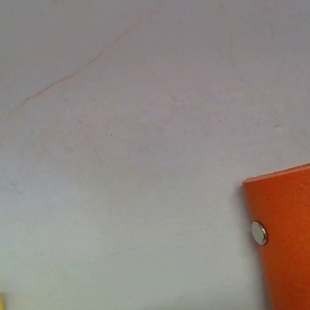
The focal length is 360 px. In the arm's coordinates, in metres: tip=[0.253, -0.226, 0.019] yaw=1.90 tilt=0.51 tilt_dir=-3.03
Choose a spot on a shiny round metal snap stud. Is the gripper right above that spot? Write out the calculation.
Shiny round metal snap stud: pixel (258, 232)
Going straight down, the gripper lands at: (182, 299)
Error right in the picture ≈ 0.021 m
Error up in the picture ≈ 0.017 m
Picture right, in the arm's axes = (cos(yaw), sin(yaw)) = (cos(1.90), sin(1.90)) = (-0.323, 0.946)
Picture up, in the arm's axes = (-sin(yaw), cos(yaw)) = (-0.946, -0.323)
Move = error right × picture right + error up × picture up = 0.021 × (-0.323, 0.946) + 0.017 × (-0.946, -0.323) = (-0.023, 0.014) m
Goal = tip + move = (0.253, -0.226) + (-0.023, 0.014) = (0.230, -0.212) m
Length of the move = √((-0.023)² + 0.014²) = 0.027 m
Lined up (within 0.02 m)? 0.027 ≥ 0.02, so no
